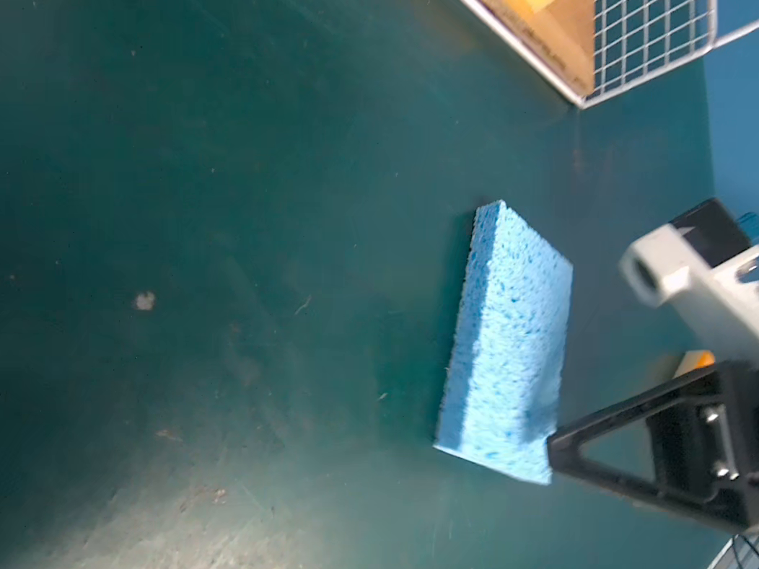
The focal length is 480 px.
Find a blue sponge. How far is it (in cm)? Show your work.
Position in the image: (500, 402)
Opposite edges: (491, 468), (531, 229)
Apparent size = sqrt((531 - 491)^2 + (468 - 229)^2) = 242 px
Physical size ≈ 11.7 cm
Distance = focal length * physical size / apparent size = 480 * 11.7 / 242 = 23.2 cm
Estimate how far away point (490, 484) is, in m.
0.247
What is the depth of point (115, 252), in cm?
14.3
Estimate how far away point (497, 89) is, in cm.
27.1
